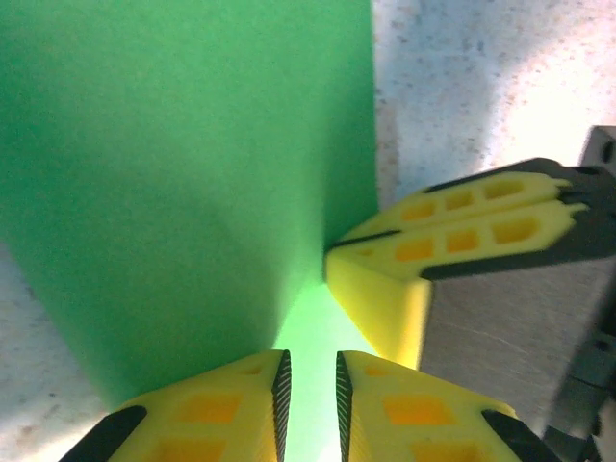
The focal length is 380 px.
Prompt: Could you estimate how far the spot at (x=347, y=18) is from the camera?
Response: About 9.2 centimeters.

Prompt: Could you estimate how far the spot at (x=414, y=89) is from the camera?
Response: About 11.8 centimeters.

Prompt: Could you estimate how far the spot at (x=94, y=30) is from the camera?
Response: About 5.8 centimeters.

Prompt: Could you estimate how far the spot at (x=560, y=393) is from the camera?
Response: About 8.8 centimeters.

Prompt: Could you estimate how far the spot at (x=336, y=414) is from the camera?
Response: About 15.4 centimeters.

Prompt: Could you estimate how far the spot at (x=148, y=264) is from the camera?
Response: About 7.6 centimeters.

